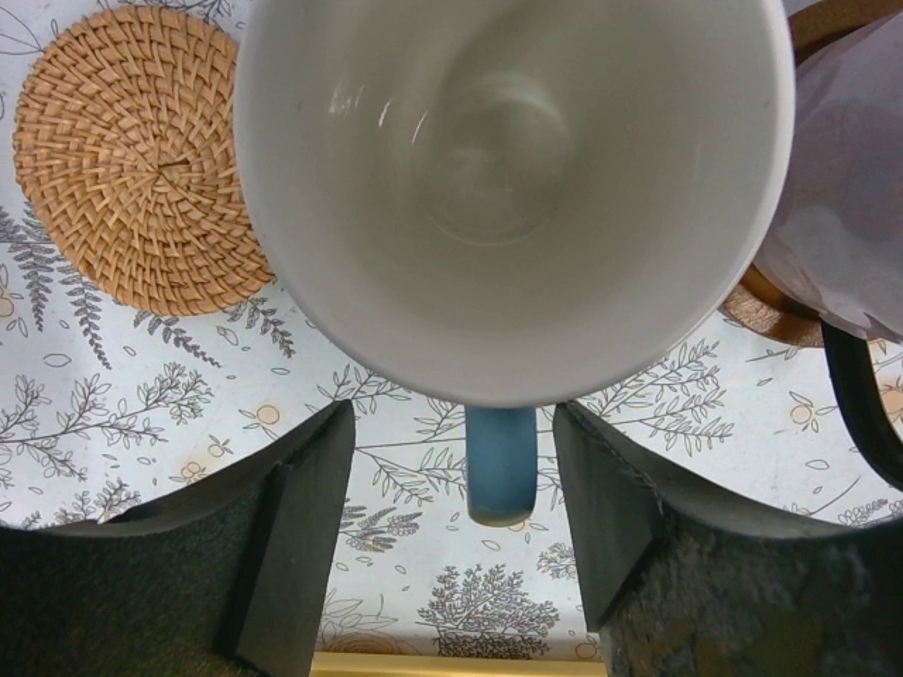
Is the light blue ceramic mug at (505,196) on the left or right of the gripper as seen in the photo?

right

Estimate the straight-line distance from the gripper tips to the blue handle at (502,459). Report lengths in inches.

1.9

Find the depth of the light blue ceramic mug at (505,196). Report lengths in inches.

6.4

